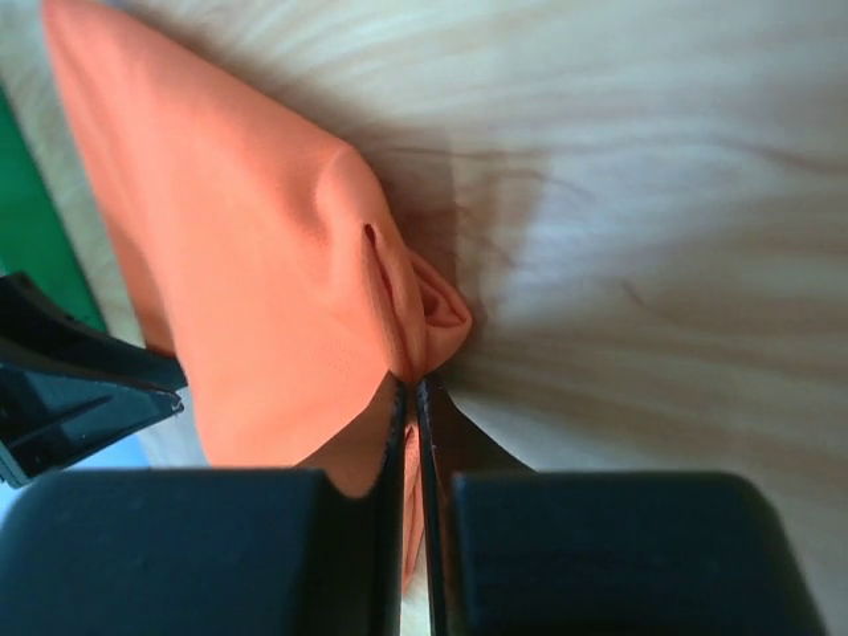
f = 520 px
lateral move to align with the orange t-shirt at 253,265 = Left: 6.0 cm
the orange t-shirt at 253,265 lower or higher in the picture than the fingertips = Higher
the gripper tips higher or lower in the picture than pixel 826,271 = Lower
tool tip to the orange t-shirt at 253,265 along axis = 5.7 cm
